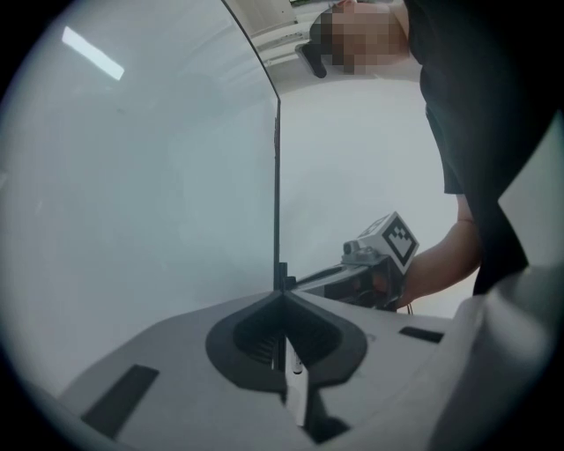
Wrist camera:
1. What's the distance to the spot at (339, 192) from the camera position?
62.9 cm or so.
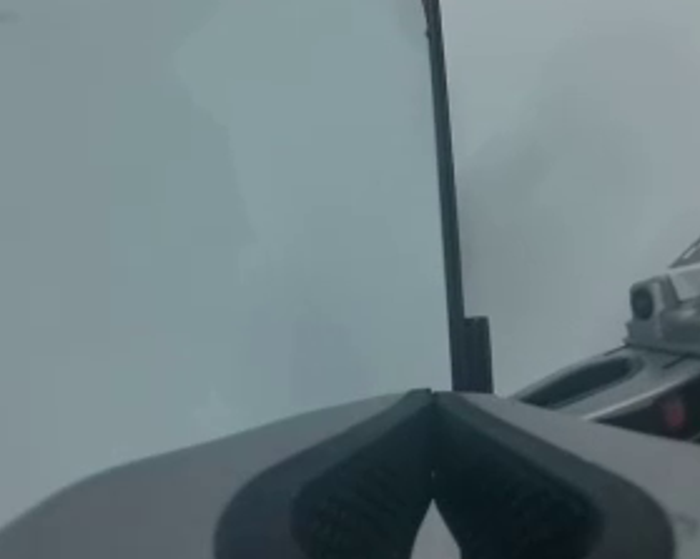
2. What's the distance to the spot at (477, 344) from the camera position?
27.6 cm or so.
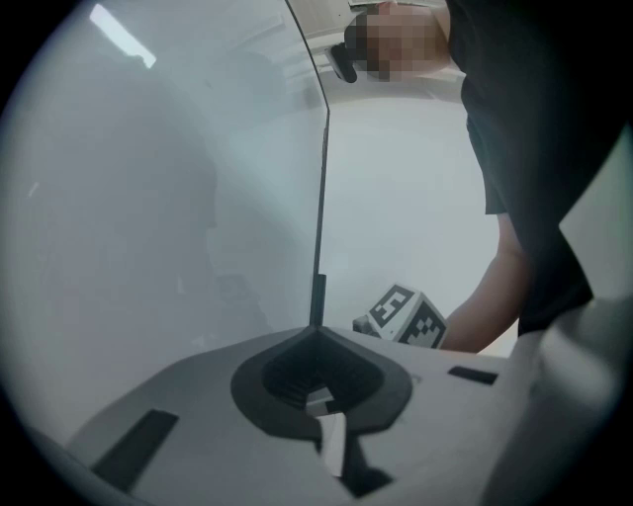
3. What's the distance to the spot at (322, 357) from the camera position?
9.5 cm or so.
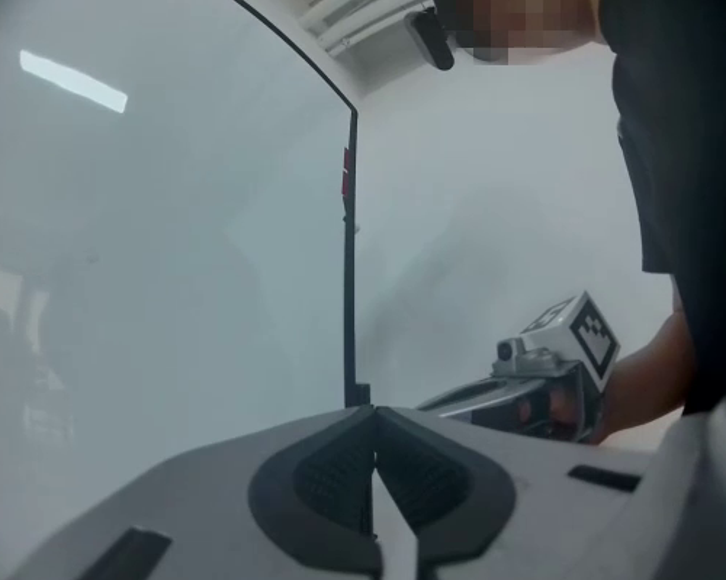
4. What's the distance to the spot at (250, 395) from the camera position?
18.1 cm or so.
